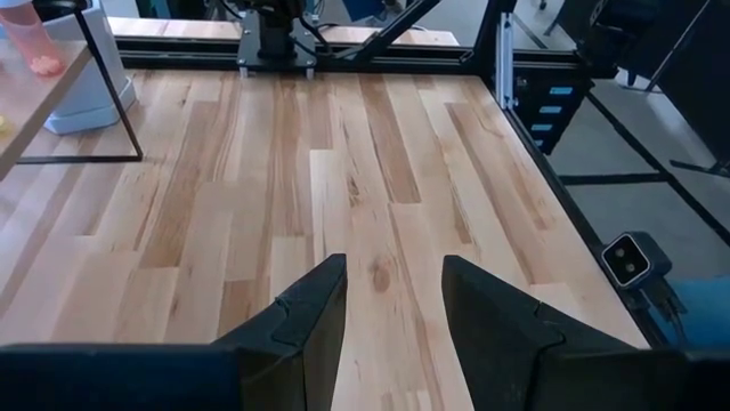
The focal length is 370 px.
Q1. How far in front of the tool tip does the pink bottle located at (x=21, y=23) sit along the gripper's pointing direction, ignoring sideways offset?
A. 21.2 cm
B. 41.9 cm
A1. A. 21.2 cm

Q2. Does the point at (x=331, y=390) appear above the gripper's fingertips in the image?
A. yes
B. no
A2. B. no

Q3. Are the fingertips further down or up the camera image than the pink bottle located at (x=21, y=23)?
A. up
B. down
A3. B. down

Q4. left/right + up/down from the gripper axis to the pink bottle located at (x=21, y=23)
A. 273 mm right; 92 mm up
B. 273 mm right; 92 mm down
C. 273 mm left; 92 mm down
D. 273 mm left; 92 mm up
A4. D. 273 mm left; 92 mm up

